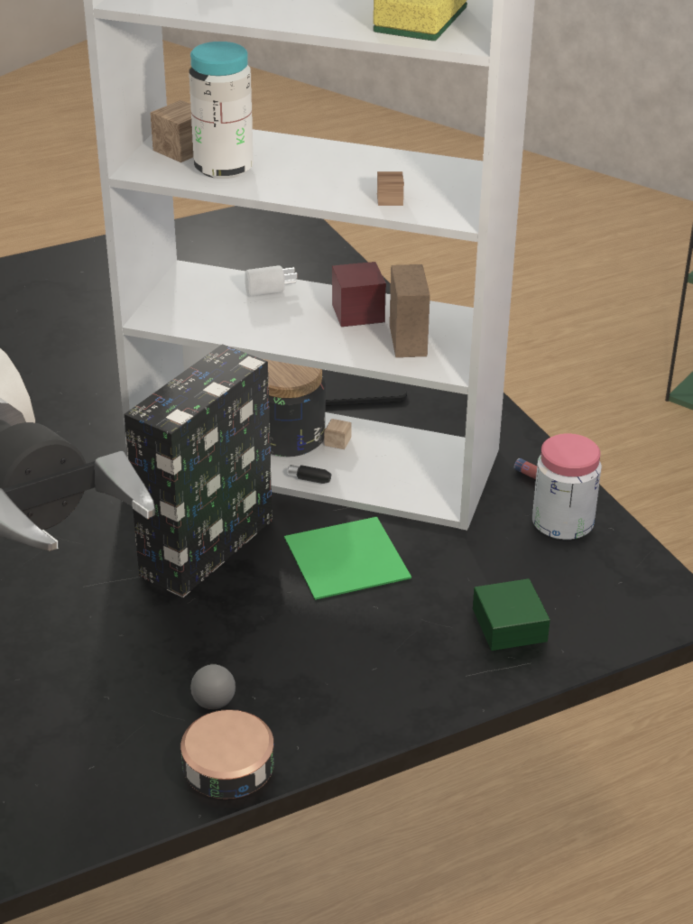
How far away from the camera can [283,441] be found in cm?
180.7

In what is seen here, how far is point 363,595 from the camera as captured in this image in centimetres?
164.4

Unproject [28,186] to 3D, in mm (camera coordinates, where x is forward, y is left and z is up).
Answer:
(4331, 883, 765)

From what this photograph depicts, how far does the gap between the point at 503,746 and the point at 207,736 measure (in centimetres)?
130.2

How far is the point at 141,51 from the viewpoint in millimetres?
1630

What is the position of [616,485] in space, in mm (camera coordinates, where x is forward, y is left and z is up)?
(3246, -563, -48)

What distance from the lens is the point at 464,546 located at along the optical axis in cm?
171.2

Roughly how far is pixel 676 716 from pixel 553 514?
1139 millimetres

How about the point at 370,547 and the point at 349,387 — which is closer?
the point at 370,547

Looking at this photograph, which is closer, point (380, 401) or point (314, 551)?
point (314, 551)

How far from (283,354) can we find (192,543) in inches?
8.96

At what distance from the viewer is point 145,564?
1648 millimetres

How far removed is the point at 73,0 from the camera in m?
5.090

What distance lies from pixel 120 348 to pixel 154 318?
0.051 metres

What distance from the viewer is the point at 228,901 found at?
239.0cm

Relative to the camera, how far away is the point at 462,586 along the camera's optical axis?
5.441 feet

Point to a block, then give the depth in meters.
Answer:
(390,188), 1.553 meters

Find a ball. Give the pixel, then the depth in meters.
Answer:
[213, 687], 1.483 meters

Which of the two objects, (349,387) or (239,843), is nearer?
(349,387)
